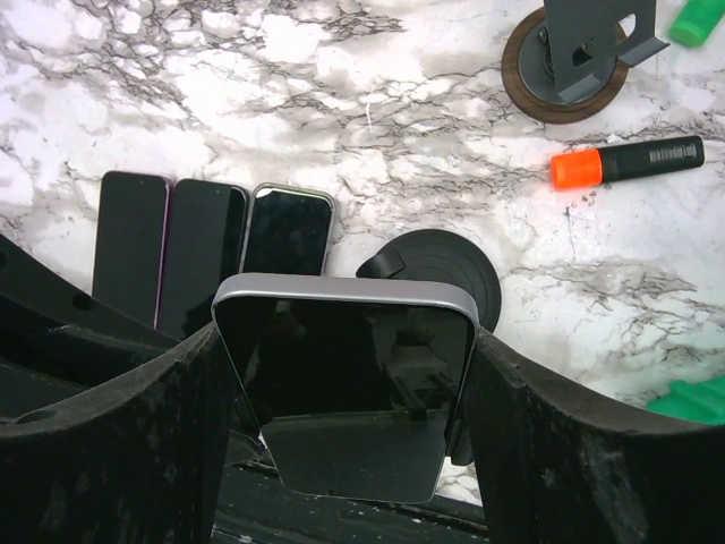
### In the camera image, which way should you not move to go from the phone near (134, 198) toward the orange-capped marker near (582, 169), right or left?
A) left
B) right
A

### On a mirror-reversed display of this view, which side of the orange-capped marker near (582, 169) would the phone show up on, left or right?
A) right
B) left
A

### If the green marker near (698, 22) must end up exactly halfway across the photo, which way does it travel, left or right?
A) left
B) right
A

### With col = int(2 * x / width), which index would the brown disc get, column 1 or column 0?
A) column 1
B) column 0
A

### Suppose the image is a map with north at the top. Is the phone north of the green marker near (698, 22)?
A) no
B) yes
A

### Which half of the photo, left or right, would you crop off to get rid of the green marker near (698, 22)?
A) right
B) left
A

